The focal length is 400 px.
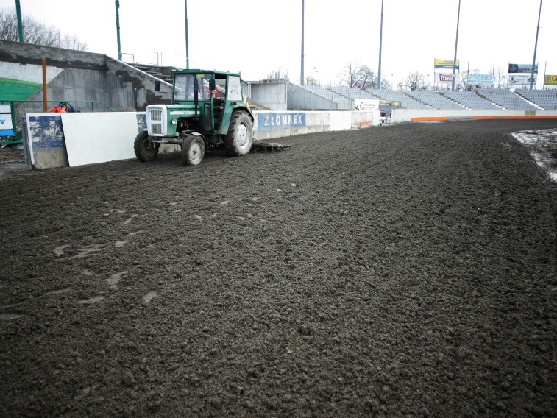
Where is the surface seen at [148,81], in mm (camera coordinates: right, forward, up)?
(-8258, 25587, 8093)

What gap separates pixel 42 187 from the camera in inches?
329

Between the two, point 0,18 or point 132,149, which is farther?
point 0,18

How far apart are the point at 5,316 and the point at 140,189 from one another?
15.8ft

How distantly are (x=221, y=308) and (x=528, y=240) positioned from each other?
14.4ft

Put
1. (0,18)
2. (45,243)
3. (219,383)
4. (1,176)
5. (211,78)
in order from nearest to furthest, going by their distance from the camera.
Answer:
(219,383), (45,243), (1,176), (211,78), (0,18)

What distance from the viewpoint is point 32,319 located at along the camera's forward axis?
3.45 metres

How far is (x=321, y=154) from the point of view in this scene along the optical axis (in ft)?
43.7

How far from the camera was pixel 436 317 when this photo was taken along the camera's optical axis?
11.6 feet

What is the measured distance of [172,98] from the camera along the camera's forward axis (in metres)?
11.9

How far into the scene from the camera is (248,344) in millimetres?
3142

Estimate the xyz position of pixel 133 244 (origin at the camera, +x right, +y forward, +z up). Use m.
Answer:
(-1.86, 5.17, -0.46)

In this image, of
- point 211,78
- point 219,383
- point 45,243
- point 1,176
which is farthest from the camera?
point 211,78

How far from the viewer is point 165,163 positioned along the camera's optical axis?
11.4m

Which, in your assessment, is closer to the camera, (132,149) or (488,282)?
(488,282)

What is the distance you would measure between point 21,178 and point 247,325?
851cm

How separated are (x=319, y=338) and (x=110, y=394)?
156cm

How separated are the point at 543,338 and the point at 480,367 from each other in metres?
0.79

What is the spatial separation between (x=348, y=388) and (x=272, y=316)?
1018 mm

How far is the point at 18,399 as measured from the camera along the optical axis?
2.55 m

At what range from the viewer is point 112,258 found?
474 cm

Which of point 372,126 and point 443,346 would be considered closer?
point 443,346

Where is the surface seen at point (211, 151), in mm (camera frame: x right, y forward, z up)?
(-2244, 13529, 1935)
